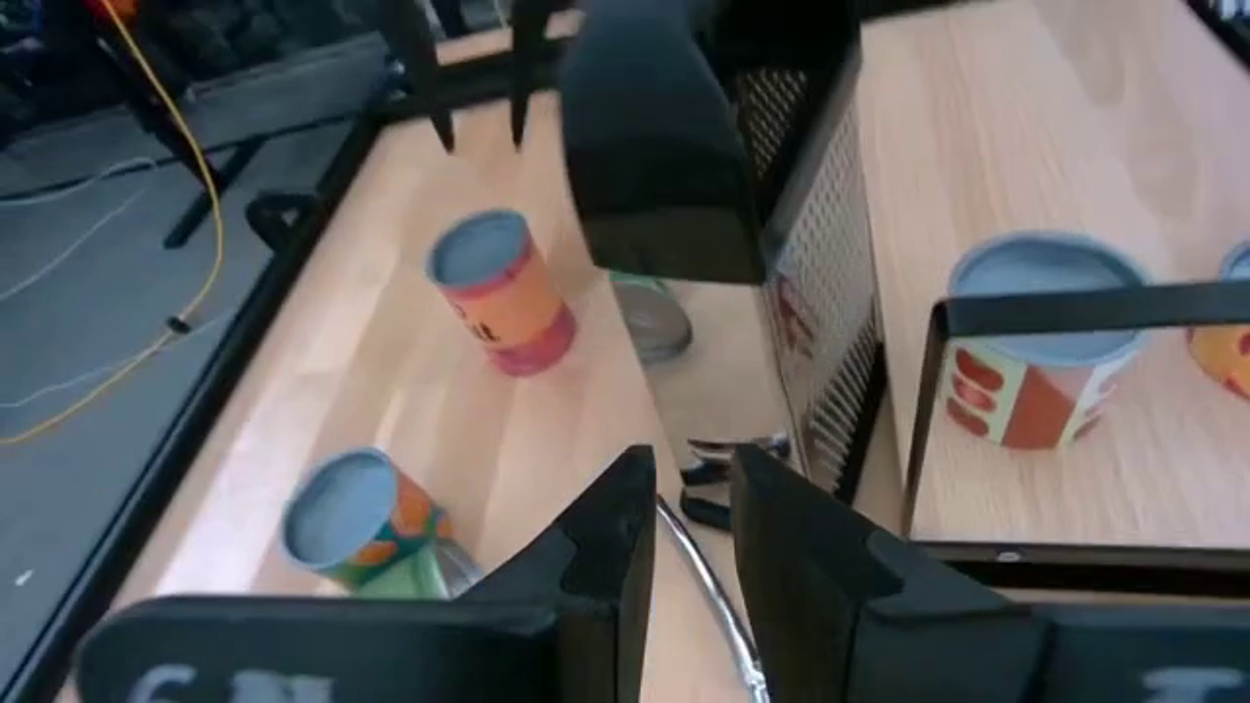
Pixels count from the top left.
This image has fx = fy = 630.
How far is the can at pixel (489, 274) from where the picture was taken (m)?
0.356
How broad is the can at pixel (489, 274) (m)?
0.058
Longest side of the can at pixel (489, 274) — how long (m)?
0.103
